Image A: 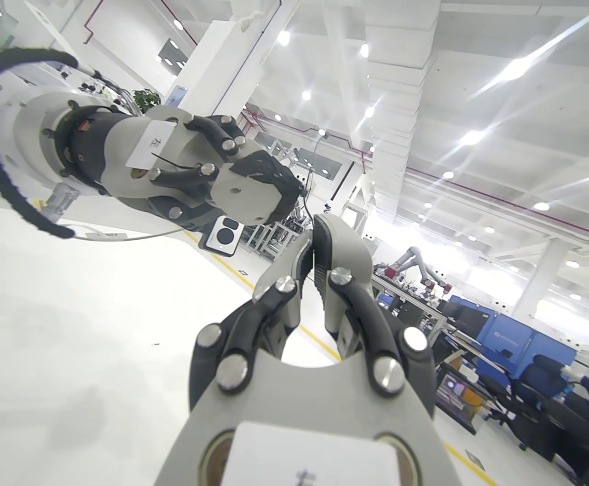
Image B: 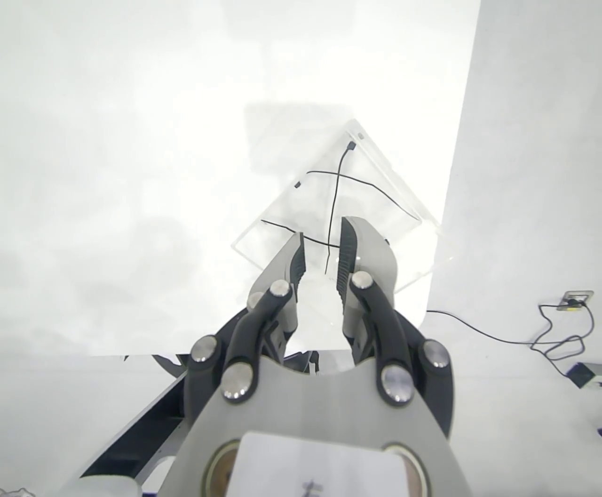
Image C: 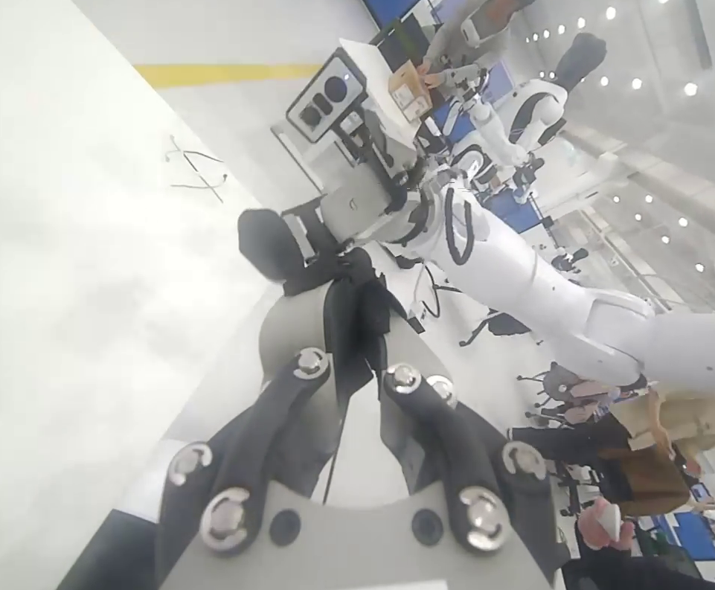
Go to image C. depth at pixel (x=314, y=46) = 3.2 meters
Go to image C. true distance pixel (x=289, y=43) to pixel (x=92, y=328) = 3.2 meters
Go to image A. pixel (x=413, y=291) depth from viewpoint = 3.5 meters
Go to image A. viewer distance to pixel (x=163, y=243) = 0.7 meters
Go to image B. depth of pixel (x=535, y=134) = 0.8 meters
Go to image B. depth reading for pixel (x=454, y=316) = 1.1 meters
